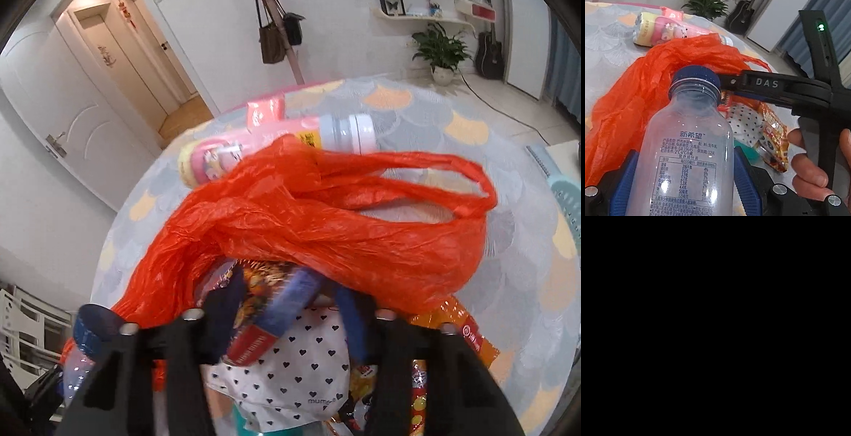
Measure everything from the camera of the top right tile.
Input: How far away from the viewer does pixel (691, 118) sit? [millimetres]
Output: approx. 111 millimetres
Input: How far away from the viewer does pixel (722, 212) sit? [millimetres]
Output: approx. 85 millimetres
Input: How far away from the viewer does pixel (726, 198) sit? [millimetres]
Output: approx. 91 millimetres
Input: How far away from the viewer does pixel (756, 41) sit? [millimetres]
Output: approx. 2837 millimetres
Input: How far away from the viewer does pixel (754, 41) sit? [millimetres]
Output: approx. 2831 millimetres
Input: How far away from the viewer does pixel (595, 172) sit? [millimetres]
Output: approx. 116 millimetres
